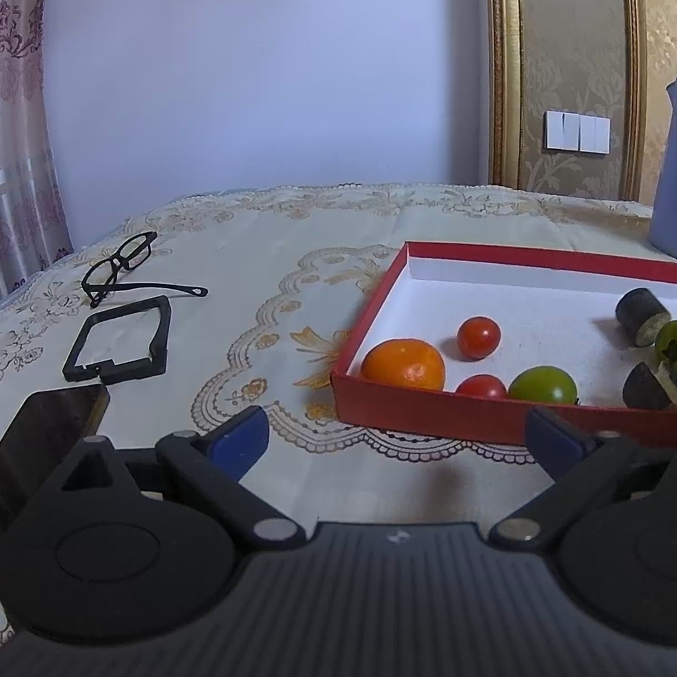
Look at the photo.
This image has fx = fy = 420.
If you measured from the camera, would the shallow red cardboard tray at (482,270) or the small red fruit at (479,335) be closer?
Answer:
the small red fruit
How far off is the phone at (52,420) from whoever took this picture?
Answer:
approximately 19.3cm
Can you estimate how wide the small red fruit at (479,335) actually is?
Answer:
approximately 2.8cm
